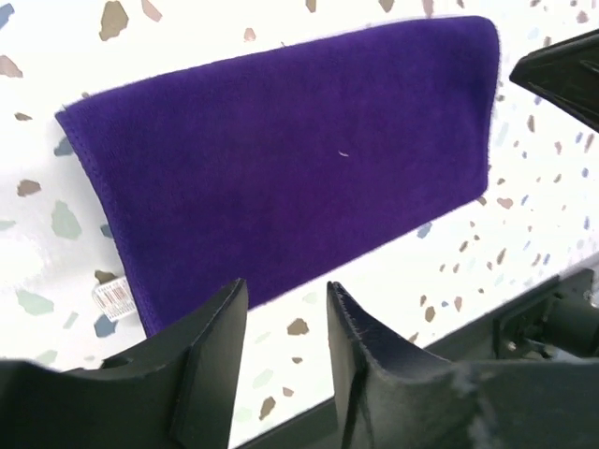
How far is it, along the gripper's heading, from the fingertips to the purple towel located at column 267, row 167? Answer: About 10.2 cm.
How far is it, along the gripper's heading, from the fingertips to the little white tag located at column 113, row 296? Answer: About 3.0 cm.
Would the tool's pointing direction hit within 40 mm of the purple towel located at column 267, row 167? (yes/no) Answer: Yes
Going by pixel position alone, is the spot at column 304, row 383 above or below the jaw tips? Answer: In the image, the spot at column 304, row 383 is below the jaw tips.
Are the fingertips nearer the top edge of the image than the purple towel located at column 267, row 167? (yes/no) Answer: No.
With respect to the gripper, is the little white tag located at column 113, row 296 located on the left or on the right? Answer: From what I can see, left.
